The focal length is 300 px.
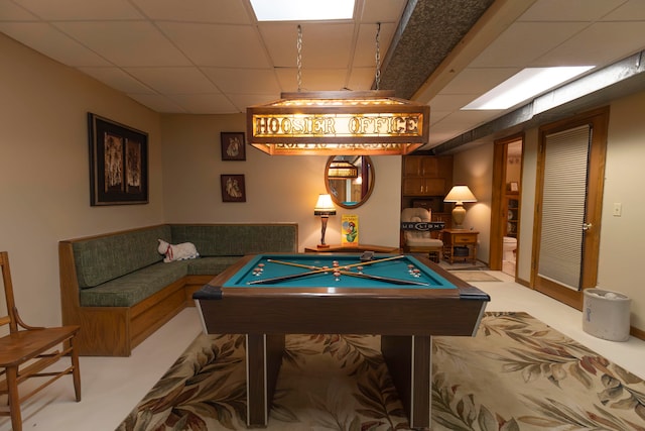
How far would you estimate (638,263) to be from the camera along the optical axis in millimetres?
2852

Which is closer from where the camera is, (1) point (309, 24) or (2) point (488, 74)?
(1) point (309, 24)

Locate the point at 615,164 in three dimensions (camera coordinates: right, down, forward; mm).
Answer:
(3083, -541, 3109)

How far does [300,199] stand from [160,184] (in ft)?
6.73

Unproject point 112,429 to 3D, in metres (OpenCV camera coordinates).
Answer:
(-1.24, 1.26, 1.75)

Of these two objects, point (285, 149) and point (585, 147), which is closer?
point (285, 149)

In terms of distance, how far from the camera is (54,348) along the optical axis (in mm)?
2611

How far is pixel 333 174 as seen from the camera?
4352 millimetres

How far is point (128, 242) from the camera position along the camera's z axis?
3.19 metres

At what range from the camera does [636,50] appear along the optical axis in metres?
2.26

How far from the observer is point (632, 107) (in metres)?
2.93

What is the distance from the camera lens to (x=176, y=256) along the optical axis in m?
3.79

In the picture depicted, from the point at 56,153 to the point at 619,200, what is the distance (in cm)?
541

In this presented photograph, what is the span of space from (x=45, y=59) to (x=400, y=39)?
2.88 metres

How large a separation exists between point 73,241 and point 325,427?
2.58 m

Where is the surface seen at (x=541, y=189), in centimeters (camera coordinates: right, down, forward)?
(310, -37, 418)

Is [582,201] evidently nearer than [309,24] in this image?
No

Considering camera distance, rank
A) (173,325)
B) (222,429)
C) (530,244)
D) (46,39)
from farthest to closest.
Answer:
(530,244) > (173,325) > (46,39) > (222,429)

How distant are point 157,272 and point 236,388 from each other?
1.70m

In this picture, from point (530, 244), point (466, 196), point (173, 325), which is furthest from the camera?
point (466, 196)

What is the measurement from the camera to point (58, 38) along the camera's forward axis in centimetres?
221

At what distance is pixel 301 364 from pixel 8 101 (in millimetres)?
2989

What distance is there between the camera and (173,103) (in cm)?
375
